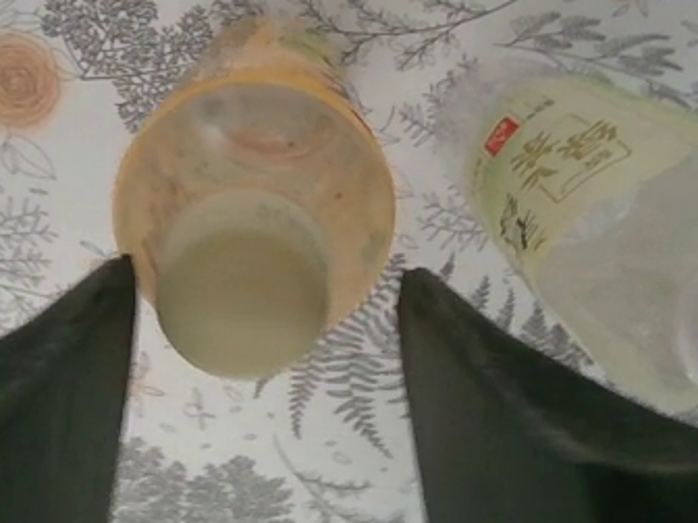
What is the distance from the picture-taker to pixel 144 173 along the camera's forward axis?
0.17m

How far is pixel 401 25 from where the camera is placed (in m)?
0.33

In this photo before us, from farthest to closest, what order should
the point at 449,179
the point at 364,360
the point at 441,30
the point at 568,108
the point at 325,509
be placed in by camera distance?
the point at 325,509 → the point at 364,360 → the point at 449,179 → the point at 441,30 → the point at 568,108

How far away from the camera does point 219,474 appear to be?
0.39 m

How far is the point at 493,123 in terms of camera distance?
0.26 meters

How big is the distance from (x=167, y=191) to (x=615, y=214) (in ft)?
0.31

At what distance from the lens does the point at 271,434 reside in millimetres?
388

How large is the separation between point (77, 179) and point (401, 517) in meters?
0.22

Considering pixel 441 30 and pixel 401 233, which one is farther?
pixel 401 233

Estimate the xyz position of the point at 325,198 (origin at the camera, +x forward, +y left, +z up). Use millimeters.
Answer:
(169, 5, 13)

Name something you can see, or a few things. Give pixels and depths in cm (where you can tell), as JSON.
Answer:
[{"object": "tiny pale yellow screw cap", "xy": [248, 285], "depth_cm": 13.8}, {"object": "pale bottle", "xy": [584, 200], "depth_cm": 18.6}, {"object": "clear plastic amber bottle", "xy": [254, 123]}]

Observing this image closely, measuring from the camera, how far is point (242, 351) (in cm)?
14.2

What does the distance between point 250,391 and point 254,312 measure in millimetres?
248

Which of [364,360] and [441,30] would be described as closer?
[441,30]

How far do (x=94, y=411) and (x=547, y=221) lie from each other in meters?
0.12

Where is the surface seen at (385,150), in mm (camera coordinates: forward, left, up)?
(345, -15, 47)

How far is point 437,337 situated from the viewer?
117 millimetres

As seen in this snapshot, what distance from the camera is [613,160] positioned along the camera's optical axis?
0.19m
